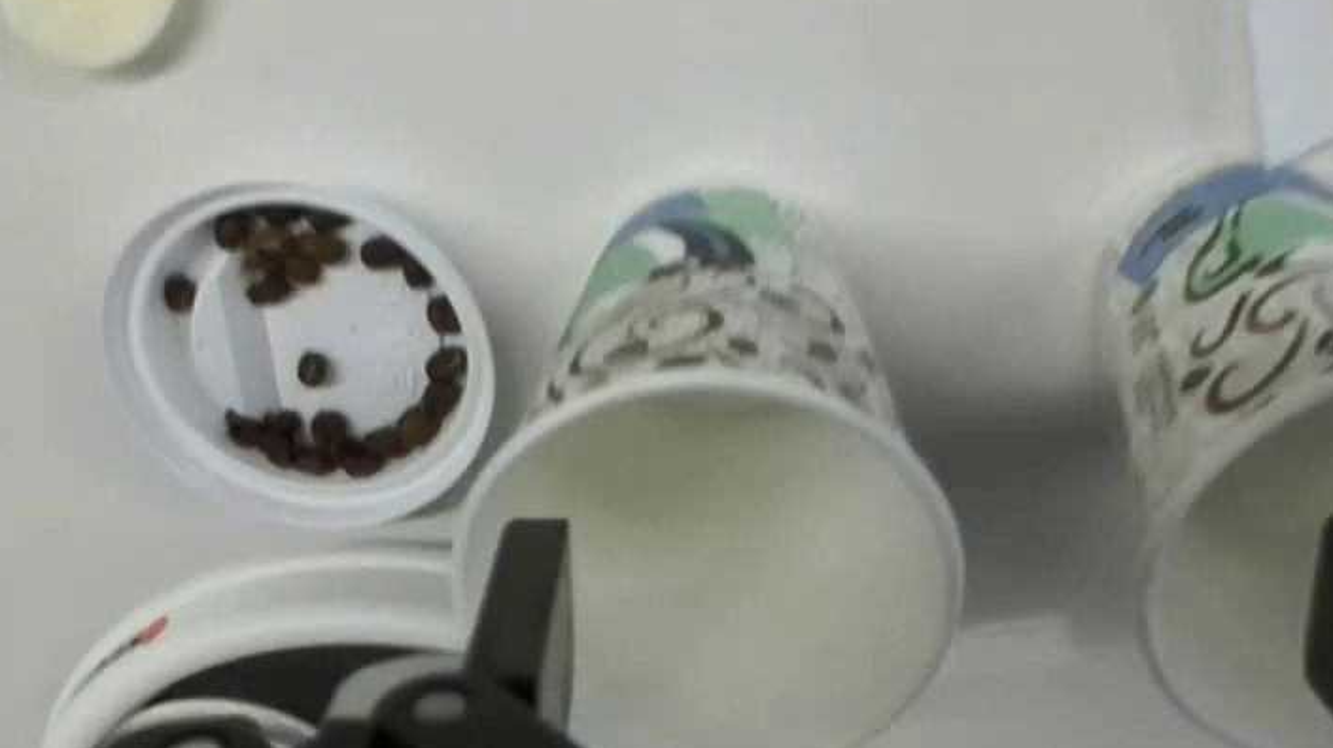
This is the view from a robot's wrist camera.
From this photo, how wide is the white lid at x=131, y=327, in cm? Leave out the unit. 9.4
